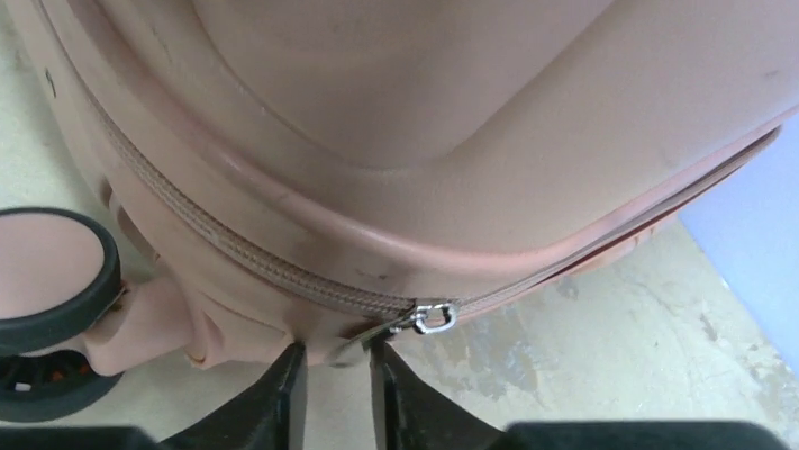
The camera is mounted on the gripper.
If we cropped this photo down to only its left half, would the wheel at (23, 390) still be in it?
Yes.
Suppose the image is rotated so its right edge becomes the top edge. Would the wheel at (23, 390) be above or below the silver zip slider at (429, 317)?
Below.
